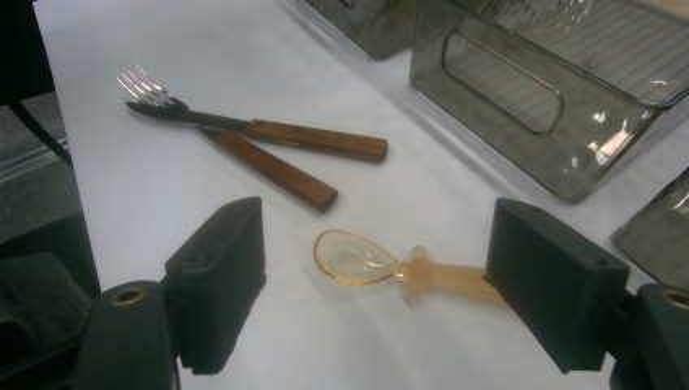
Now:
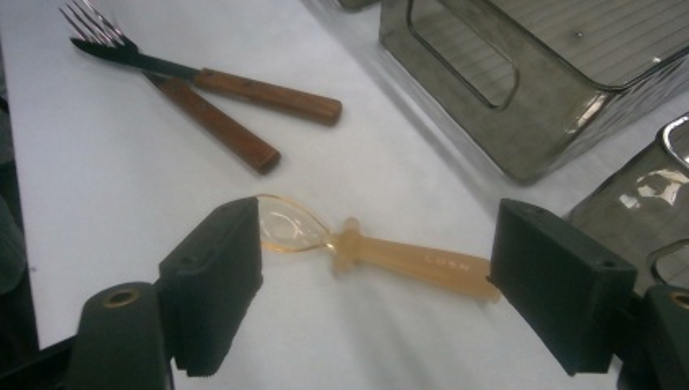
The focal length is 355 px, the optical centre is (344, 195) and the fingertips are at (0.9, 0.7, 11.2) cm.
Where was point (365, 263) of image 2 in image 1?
[437, 288]
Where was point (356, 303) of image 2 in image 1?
[431, 329]
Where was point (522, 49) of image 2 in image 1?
[561, 77]
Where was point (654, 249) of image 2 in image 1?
out of view
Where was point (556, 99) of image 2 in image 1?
[600, 121]
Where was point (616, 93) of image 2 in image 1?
[664, 110]
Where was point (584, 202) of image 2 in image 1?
[637, 215]
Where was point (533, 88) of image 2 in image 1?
[576, 112]
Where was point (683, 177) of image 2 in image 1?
out of view
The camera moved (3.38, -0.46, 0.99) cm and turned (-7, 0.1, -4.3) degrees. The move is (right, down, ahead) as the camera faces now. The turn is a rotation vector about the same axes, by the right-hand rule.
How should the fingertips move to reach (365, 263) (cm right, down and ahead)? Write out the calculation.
In image 1: (437, 288)
Lens distortion: small
Without the rotation = (437, 288) rotated by (7, -0.1, 4.3) degrees = (429, 249)
Disparity in x = 429 − 365 = 64 px
Pixels from centre = 429 − 344 = 85 px
Depth = (focal length × move right − pixels from centre × move ahead) ÷ disparity = (355 × 3.38 − 85 × 0.99) ÷ 64 = (1199.9 − 84.15) ÷ 64 = 1115.75 ÷ 64 = 17.4 cm
Right of the camera = (x − centre x) × depth ÷ focal length = (365 − 344) × 17.4 ÷ 355 = 1.0 cm
Down from the camera = (y − centre y) × depth ÷ focal length = (263 − 195) × 17.4 ÷ 355 = 3.3 cm
From the fingertips = (right, down, depth) − fingertips = (1.0, 3.3, 17.4) − (0.9, 0.7, 11.2) = (0.1, 2.6, 6.2) cm
Is that point where the fingertips would close? no
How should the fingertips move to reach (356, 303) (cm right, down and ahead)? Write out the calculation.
In image 1: (431, 329)
Lens distortion: small
Without the rotation = (431, 329) rotated by (7, -0.1, 4.3) degrees = (419, 287)
Disparity in x = 419 − 356 = 63 px
Pixels from centre = 419 − 344 = 75 px
Depth = (focal length × move right − pixels from centre × move ahead) ÷ disparity = (355 × 3.38 − 75 × 0.99) ÷ 63 = (1199.9 − 74.25) ÷ 63 = 1125.65 ÷ 63 = 17.9 cm
Right of the camera = (x − centre x) × depth ÷ focal length = (356 − 344) × 17.9 ÷ 355 = 0.6 cm
Down from the camera = (y − centre y) × depth ÷ focal length = (303 − 195) × 17.9 ÷ 355 = 5.4 cm
From the fingertips = (right, down, depth) − fingertips = (0.6, 5.4, 17.9) − (0.9, 0.7, 11.2) = (-0.3, 4.7, 6.7) cm
Is that point where the fingertips would close? no
